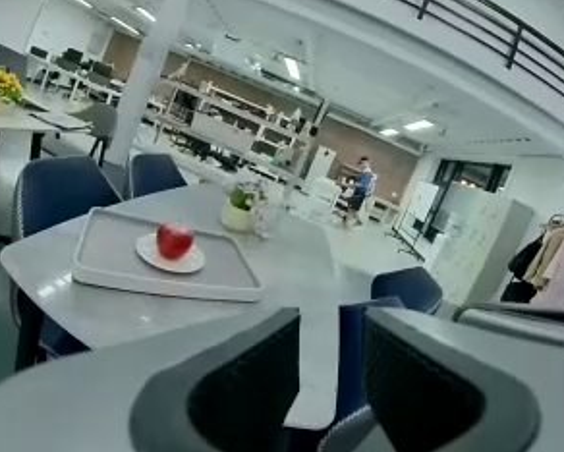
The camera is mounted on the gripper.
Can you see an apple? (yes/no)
yes
